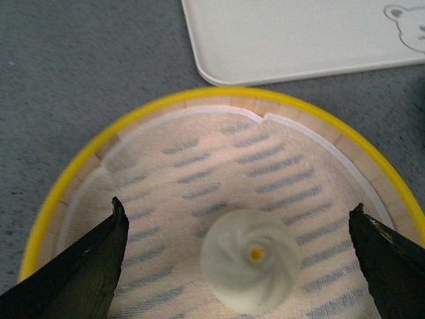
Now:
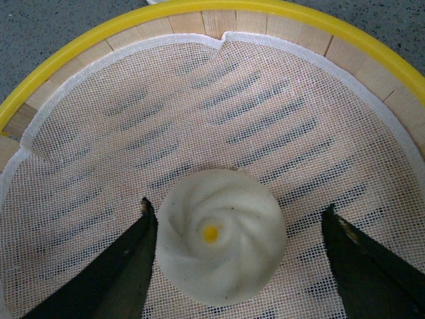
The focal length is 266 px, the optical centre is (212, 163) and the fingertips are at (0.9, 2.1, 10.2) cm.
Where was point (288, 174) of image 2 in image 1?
[300, 223]
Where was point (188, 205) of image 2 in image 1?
[238, 231]
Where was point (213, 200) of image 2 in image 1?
[257, 230]
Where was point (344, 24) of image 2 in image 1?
[350, 129]
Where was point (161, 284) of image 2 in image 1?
[197, 294]
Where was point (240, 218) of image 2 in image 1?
[275, 246]
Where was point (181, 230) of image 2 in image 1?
[232, 249]
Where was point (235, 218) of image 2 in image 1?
[272, 245]
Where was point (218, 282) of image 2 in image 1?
[255, 293]
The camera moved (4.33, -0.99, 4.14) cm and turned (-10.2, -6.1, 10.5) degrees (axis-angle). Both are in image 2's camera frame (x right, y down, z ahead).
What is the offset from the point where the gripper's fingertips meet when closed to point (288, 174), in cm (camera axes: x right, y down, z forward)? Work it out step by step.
In image 1: (300, 223)
Lens distortion: small
Without the rotation = (300, 223) rotated by (10.2, 6.1, -10.5) degrees = (336, 156)
Shift in x = 336 - 288 = 48 px
Pixels from centre = 336 - 212 = 124 px
Depth = (focal length * move right - pixels from centre * move ahead) / shift = (266 * 4.33 - 124 * 4.14) / 48 = (1151.78 - 513.36) / 48 = 638.42 / 48 = 13.3 cm
Right of the camera = (x - centre x) * depth / focal length = (288 - 212) * 13.3 / 266 = 3.8 cm
Down from the camera = (y - centre y) * depth / focal length = (174 - 163) * 13.3 / 266 = 0.6 cm
From the fingertips = (right, down, depth) - fingertips = (3.8, 0.6, 13.3) - (0.9, 2.1, 10.2) = (2.9, -1.5, 3.1) cm
Between the fingers? no
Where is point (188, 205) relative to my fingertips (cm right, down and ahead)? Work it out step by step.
In image 1: (238, 231)
Lens distortion: small
Without the rotation = (238, 231) rotated by (10.2, 6.1, -10.5) degrees = (273, 175)
Shift in x = 273 - 188 = 85 px
Pixels from centre = 273 - 212 = 61 px
Depth = (focal length * move right - pixels from centre * move ahead) / shift = (266 * 4.33 - 61 * 4.14) / 85 = (1151.78 - 252.54) / 85 = 899.24 / 85 = 10.6 cm
Right of the camera = (x - centre x) * depth / focal length = (188 - 212) * 10.6 / 266 = -1.0 cm
Down from the camera = (y - centre y) * depth / focal length = (205 - 163) * 10.6 / 266 = 1.7 cm
From the fingertips = (right, down, depth) - fingertips = (-1.0, 1.7, 10.6) - (0.9, 2.1, 10.2) = (-1.9, -0.4, 0.4) cm
Between the fingers? maybe
